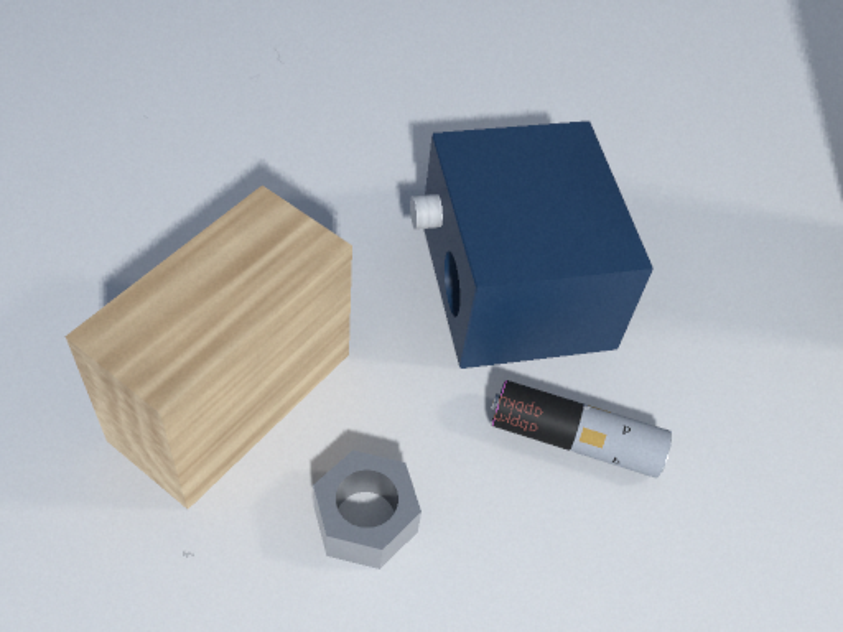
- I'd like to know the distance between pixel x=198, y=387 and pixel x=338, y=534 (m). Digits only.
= 0.05
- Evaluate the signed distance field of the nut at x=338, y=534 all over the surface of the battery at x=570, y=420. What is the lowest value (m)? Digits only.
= 0.03
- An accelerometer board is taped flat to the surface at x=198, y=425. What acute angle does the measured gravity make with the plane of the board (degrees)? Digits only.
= 0
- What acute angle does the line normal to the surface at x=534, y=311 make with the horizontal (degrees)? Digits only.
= 0
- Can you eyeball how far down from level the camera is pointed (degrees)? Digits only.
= 54
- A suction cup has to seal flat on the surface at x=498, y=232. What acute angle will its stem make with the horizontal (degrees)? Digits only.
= 90
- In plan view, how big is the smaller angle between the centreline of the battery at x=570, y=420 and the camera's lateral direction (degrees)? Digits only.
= 18
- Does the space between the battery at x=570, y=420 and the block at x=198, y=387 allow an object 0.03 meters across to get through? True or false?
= True
